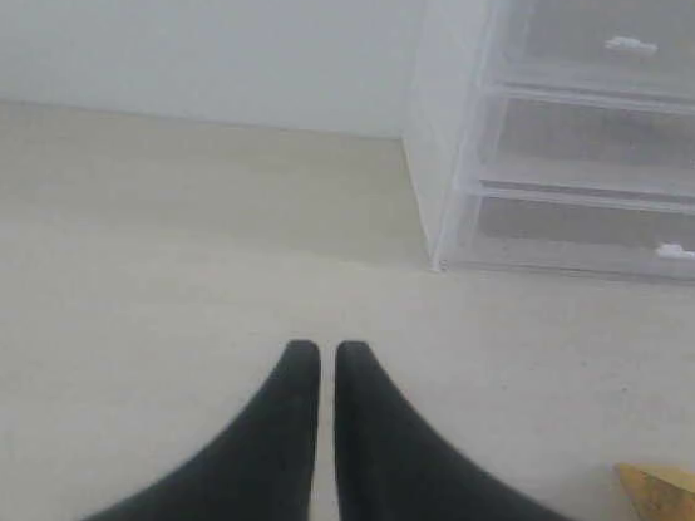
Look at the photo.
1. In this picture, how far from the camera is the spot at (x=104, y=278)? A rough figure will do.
0.43m
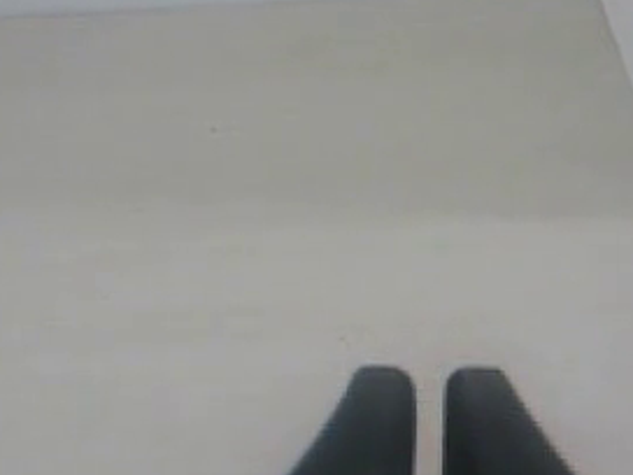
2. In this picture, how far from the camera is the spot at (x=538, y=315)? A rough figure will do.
0.42m
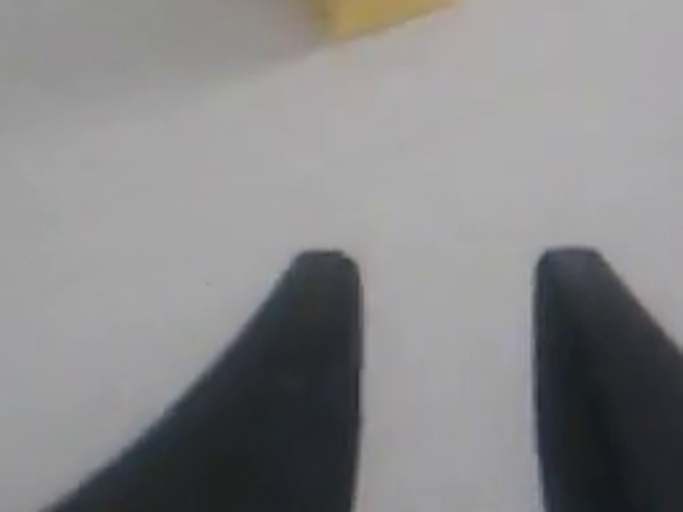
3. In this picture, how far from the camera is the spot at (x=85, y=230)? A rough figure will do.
0.27m
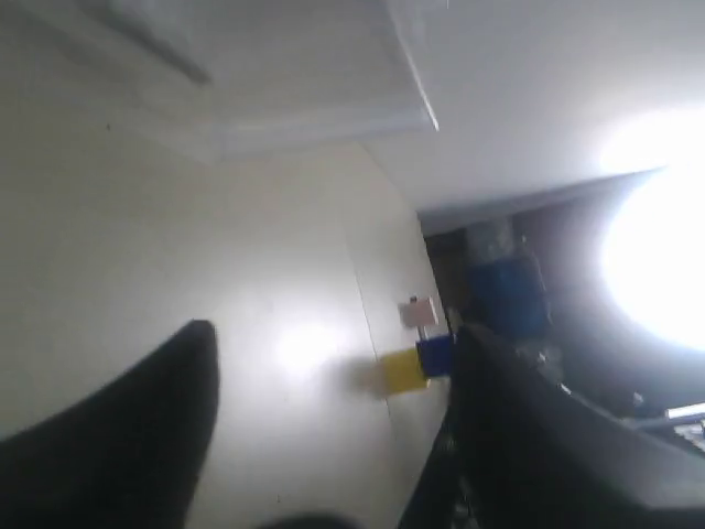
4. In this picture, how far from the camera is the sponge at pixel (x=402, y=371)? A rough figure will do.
0.84m
